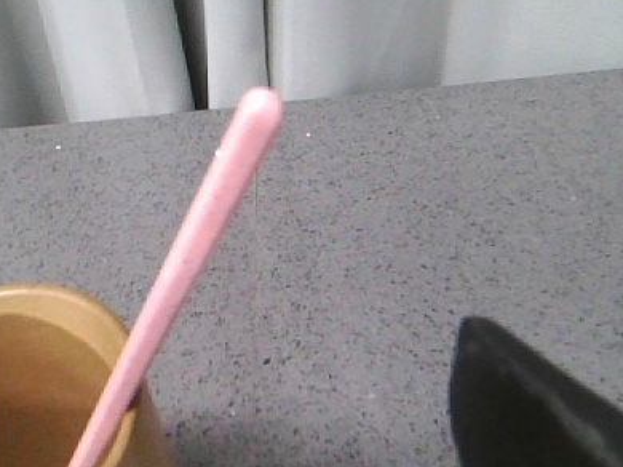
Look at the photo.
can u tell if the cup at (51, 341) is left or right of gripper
left

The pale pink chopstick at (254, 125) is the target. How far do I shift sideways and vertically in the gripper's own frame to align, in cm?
right by 0.4 centimetres, up by 3.2 centimetres

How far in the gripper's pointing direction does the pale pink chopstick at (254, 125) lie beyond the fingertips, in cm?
2.6 centimetres

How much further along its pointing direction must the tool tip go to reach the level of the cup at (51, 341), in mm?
98 millimetres

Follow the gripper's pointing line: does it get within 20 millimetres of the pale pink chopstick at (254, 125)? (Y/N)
N

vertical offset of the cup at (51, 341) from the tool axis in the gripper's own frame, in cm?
down by 5.6 centimetres

